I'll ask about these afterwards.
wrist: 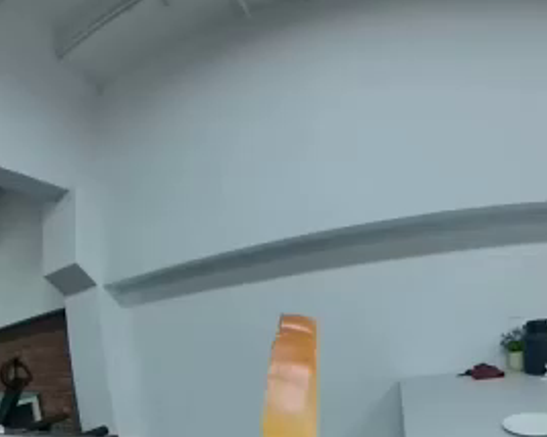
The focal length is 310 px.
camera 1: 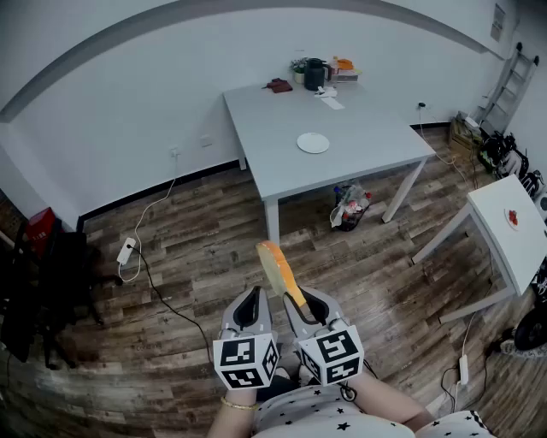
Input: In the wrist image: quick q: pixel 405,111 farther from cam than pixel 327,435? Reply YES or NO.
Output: YES.
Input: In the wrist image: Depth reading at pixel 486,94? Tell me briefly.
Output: Pixel 486,94 sits about 1.31 m away.
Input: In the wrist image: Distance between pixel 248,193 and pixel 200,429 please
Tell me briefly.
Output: Looks like 1.28 m.
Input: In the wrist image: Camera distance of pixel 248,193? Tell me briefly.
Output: It's about 1.54 m away.
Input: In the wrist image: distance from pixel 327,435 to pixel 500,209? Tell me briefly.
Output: About 1.31 m, straight-line.
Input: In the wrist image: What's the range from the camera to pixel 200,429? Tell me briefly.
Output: Looks like 1.39 m.
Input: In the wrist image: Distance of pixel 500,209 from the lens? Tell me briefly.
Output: Roughly 1.18 m.
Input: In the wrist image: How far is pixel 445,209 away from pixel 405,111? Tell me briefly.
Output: Estimated: 0.51 m.
